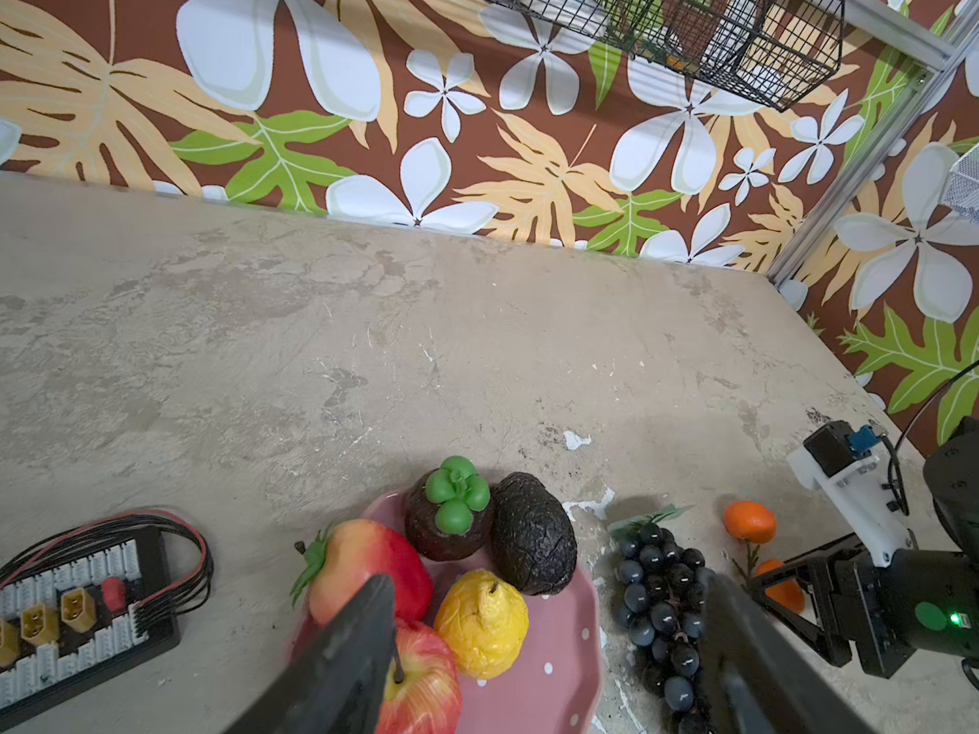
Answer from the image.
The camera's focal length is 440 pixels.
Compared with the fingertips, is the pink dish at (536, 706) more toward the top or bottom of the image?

bottom

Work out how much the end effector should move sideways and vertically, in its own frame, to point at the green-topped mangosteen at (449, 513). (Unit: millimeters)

left 63, down 124

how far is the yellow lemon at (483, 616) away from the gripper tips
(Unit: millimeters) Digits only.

185

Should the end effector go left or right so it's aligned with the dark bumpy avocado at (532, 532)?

left

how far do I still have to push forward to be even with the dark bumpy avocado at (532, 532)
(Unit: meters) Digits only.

0.149

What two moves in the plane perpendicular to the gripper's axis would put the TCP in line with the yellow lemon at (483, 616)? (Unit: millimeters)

left 37, down 152

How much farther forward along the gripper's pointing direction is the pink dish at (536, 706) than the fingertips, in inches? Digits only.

3.6

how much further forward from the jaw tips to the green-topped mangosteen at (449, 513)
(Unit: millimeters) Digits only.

145

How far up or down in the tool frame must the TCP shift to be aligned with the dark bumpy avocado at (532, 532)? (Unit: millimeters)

down 144

